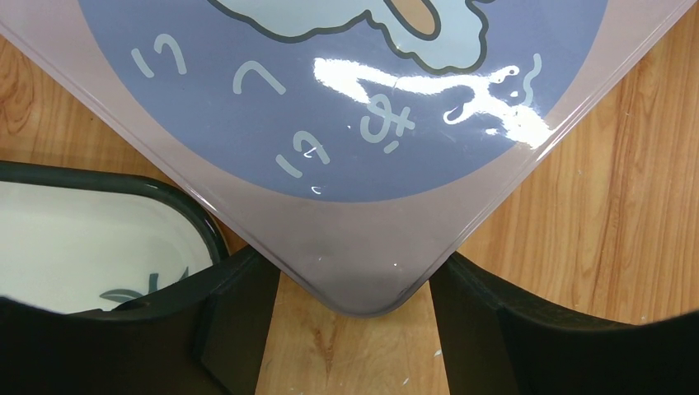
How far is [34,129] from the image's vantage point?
0.16m

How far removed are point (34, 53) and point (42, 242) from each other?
3.88 inches

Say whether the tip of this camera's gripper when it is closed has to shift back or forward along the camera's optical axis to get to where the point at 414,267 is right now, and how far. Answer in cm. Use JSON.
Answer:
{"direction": "back", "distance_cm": 3.3}

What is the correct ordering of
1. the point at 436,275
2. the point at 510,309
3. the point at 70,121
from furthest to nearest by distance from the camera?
the point at 70,121 > the point at 436,275 > the point at 510,309

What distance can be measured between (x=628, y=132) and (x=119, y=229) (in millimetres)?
255

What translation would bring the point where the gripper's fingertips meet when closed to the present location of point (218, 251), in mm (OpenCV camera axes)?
(-58, 3, 4)

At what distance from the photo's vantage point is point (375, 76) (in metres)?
0.11

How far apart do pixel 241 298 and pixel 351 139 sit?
0.06 meters

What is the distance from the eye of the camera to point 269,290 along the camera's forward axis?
5.12 inches

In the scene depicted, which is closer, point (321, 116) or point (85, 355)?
point (85, 355)

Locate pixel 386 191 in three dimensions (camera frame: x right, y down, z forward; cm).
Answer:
(1.0, -0.3, 11.3)

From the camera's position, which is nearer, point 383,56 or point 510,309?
point 510,309

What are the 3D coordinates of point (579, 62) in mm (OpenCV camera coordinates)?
(71, -44, 111)

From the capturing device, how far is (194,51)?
105 mm

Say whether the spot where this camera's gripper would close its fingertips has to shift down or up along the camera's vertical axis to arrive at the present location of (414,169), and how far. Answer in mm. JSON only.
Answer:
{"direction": "up", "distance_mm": 29}

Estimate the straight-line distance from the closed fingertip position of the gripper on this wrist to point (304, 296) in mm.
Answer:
44

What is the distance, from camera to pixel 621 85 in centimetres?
18.1

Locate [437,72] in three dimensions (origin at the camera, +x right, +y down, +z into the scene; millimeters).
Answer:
(25, -40, 110)

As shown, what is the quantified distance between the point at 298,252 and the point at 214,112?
1.97 inches

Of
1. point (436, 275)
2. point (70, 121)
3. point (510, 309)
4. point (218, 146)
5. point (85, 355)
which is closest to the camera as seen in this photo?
point (85, 355)

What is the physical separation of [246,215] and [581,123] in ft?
0.56

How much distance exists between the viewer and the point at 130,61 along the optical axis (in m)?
0.10

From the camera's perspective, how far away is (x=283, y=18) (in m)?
0.11

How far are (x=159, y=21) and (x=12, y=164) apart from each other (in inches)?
4.02

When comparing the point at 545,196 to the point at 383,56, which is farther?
the point at 545,196

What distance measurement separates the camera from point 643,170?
18.3 cm

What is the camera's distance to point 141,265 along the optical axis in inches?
6.42
